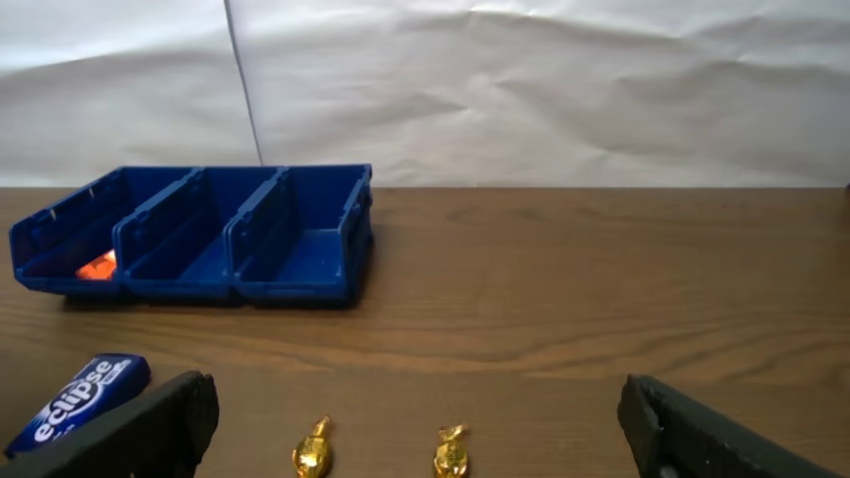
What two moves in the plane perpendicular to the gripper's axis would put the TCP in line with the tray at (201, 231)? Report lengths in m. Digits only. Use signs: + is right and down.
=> (-0.249, 0.139)
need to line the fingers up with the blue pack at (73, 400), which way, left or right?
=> left
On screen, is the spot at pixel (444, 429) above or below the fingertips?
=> below
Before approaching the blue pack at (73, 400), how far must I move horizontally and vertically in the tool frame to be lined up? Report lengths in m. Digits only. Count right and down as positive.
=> (-0.228, 0.148)
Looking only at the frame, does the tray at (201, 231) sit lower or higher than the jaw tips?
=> higher
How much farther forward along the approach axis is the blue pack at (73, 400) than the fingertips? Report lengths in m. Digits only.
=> 0.120
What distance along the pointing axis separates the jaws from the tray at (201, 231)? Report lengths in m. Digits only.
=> 0.344
